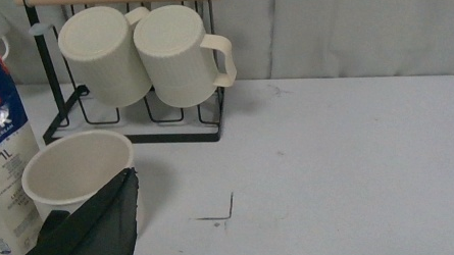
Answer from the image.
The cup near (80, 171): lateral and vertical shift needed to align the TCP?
18.8 cm left; 22.3 cm down
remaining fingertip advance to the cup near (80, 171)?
23.8 cm
